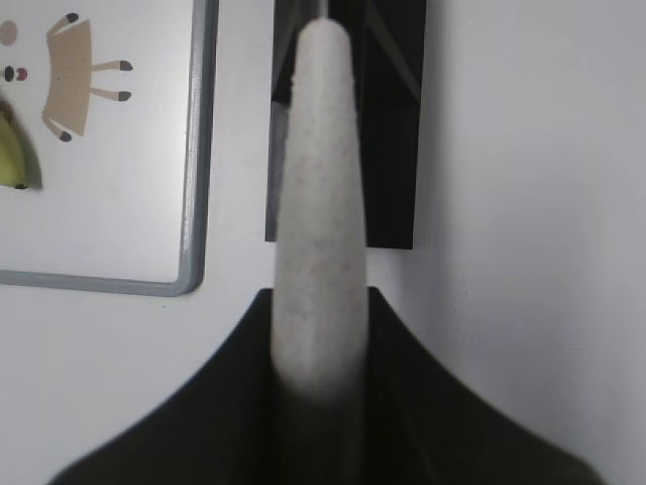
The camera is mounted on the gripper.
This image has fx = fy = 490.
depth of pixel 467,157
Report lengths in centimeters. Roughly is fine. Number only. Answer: 26
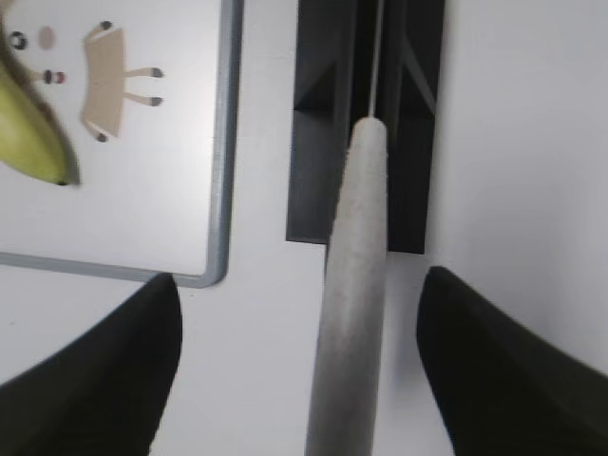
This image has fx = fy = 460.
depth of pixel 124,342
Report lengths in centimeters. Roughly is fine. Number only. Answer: 9
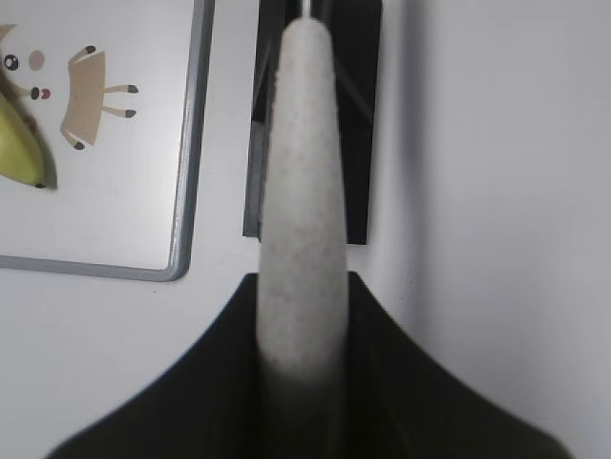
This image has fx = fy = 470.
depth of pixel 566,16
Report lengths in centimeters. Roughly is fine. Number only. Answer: 30
